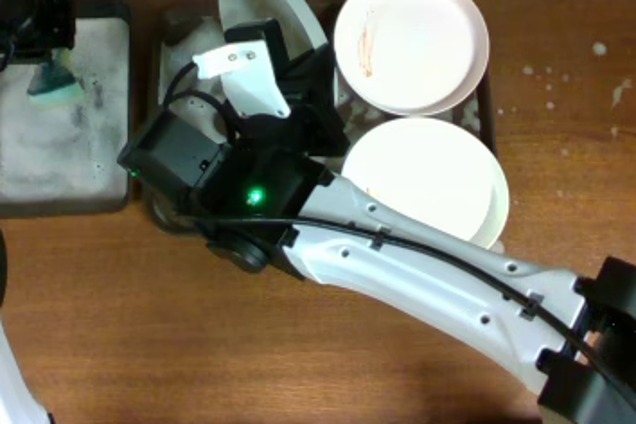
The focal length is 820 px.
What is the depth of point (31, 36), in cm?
75.4
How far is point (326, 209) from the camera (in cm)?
52.7
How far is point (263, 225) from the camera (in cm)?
53.6
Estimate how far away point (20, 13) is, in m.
0.71
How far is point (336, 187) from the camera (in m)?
0.53
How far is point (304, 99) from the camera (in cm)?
64.4
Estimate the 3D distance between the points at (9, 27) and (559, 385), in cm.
52.8
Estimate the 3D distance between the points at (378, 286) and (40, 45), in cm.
41.4
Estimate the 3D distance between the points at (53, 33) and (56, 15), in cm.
1.8
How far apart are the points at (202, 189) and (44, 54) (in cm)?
27.5
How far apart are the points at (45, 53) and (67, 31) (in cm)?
3.5
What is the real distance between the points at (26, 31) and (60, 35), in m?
0.03
